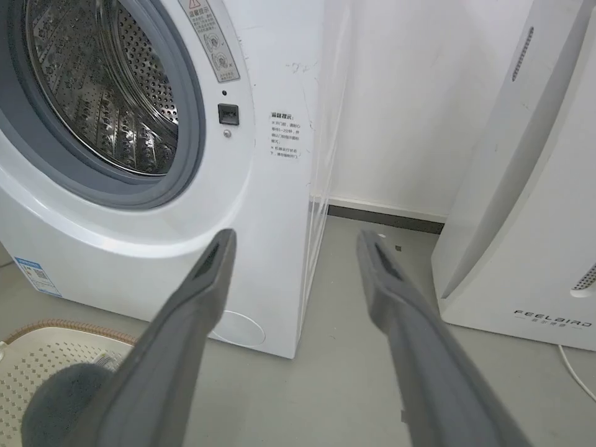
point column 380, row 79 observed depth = 73.2 centimeters.
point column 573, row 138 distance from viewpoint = 39.8 centimeters.
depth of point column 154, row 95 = 62.6 centimeters.
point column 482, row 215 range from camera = 55.0 centimeters.
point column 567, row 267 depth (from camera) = 51.2 centimeters.
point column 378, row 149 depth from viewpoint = 83.7 centimeters.
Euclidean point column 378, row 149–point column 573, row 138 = 47.1 centimeters.
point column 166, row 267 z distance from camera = 49.5 centimeters.
